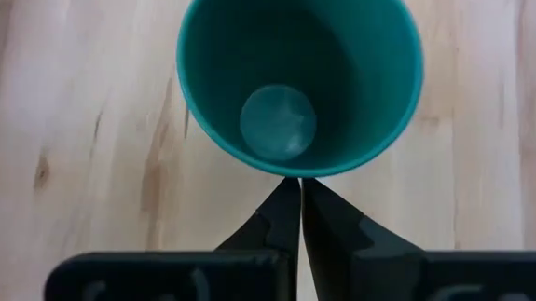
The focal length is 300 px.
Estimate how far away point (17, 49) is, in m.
0.190
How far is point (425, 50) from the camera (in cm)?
20.5
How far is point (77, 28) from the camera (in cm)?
19.4
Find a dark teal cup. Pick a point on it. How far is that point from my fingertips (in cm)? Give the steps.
Where the fingertips would meet: pixel (300, 188), depth: about 11.0 cm
Dark teal cup: pixel (300, 62), depth: about 14.3 cm
Ahead = object depth - fingertip depth = 14.3 - 11.0 = 3.3 cm
Right of the fingertips: about 0.3 cm
Down from the fingertips: about -5.4 cm
Straight-line distance = sqrt(ahead^2 + right^2 + down^2) = sqrt(3.3^2 + 0.3^2 + (-5.4)^2) = 6.3 cm
